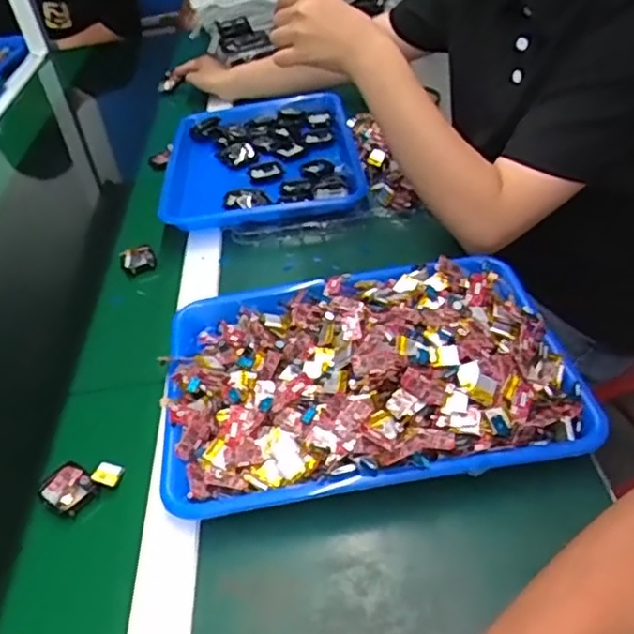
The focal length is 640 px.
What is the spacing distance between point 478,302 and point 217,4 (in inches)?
28.52

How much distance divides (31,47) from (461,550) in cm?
147.5

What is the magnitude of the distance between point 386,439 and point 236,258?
388 millimetres

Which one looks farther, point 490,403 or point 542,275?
point 542,275

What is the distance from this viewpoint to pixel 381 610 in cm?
41.0

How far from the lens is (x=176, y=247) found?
764 millimetres

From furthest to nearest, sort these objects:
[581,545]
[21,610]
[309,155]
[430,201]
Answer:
1. [309,155]
2. [430,201]
3. [21,610]
4. [581,545]

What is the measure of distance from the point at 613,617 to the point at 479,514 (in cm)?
11.5

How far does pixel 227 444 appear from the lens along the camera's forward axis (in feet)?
1.584

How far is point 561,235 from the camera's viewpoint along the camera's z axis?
70.1 cm

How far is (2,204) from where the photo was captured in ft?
5.749

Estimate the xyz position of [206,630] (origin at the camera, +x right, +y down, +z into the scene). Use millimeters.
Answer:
(-70, 199, 407)

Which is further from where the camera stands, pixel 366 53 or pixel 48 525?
pixel 366 53

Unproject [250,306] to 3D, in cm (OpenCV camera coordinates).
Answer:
(-6.6, -1.1, 63.9)

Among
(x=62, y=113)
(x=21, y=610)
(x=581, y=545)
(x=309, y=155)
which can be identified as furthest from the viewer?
(x=62, y=113)

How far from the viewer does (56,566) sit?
18.78 inches

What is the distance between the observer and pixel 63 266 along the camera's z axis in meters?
1.876

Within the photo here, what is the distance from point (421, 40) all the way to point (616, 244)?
0.444 meters

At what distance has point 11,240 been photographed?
5.940ft

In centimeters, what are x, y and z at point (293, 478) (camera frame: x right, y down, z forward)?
(-1.7, 11.7, 46.3)

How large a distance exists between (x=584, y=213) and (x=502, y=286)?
6.82 inches

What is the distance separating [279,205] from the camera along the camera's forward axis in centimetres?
75.5

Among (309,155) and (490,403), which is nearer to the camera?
(490,403)
